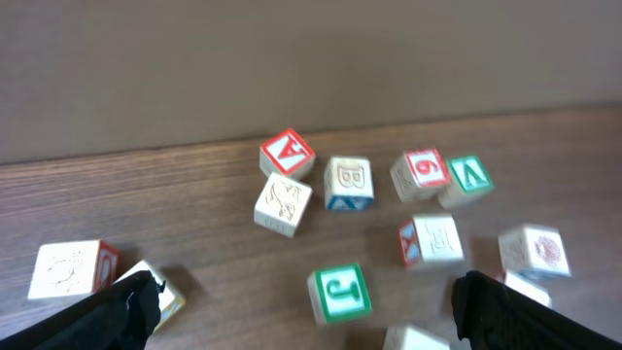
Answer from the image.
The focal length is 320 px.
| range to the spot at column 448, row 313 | 223 millimetres. |
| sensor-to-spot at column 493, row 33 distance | 225 millimetres. |
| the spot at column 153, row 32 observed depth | 167 millimetres. |
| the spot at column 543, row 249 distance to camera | 224 millimetres. |
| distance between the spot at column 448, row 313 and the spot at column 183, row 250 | 191 millimetres. |
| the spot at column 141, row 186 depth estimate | 231 millimetres. |
